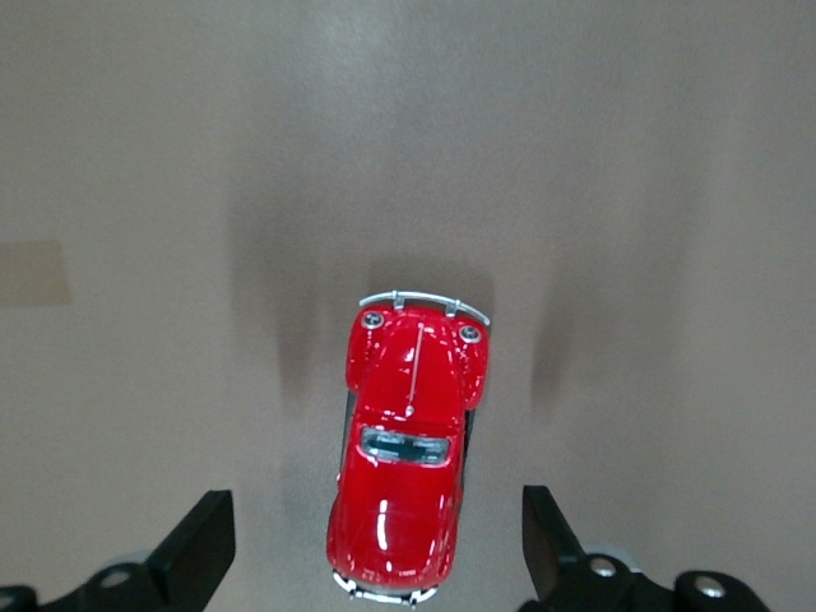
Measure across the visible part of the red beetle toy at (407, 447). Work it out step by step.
Real span ≈ 3.5 cm
Endpoints: (345, 437), (464, 457)
Span in the image = √((464 − 345)² + (457 − 437)²) = 121 px
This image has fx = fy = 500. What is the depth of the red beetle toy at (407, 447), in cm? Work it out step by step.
Distance = focal length × real span / span in the image = 500 × 3.5 / 121 = 14.5 cm
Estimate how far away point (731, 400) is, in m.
0.165
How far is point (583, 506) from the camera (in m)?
0.175
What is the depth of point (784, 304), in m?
0.157
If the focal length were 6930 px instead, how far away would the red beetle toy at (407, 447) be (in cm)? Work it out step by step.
Distance = focal length × real span / span in the image = 6930 × 3.5 / 121 = 200.5 cm
